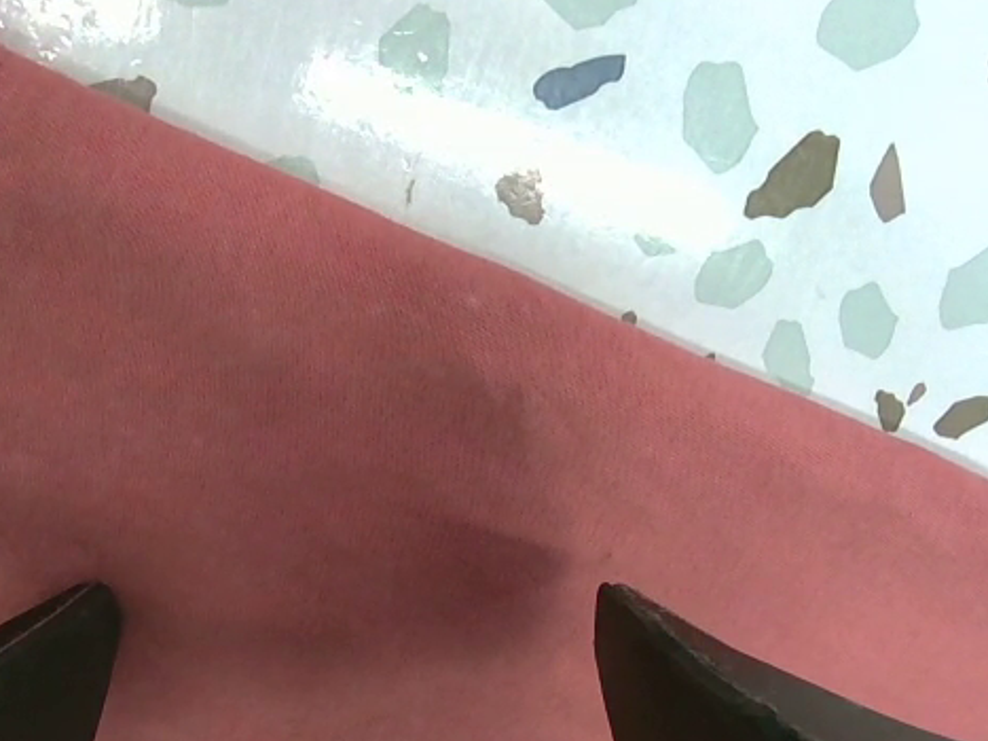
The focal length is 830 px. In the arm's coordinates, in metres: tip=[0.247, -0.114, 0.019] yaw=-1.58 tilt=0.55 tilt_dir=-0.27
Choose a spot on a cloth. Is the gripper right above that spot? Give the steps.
Cloth: at (70, 344)
Where the gripper would land: (346, 585)
Error right in the image ~ -0.044 m
Error up in the image ~ 0.047 m
Image right, in the arm's axes = (cos(yaw), sin(yaw)) = (cos(-1.58), sin(-1.58)) = (-0.009, -1.000)
Image up, in the arm's axes = (-sin(yaw), cos(yaw)) = (1.000, -0.009)
Move = error right * image right + error up * image up = -0.044 * (-0.009, -1.000) + 0.047 * (1.000, -0.009) = (0.047, 0.044) m
New position = tip + move = (0.247, -0.114) + (0.047, 0.044) = (0.294, -0.070) m
Distance to move = sqrt(0.047**2 + 0.044**2) = 0.064 m
Lined up (within 0.02 m)? 0.064 >= 0.02, so no
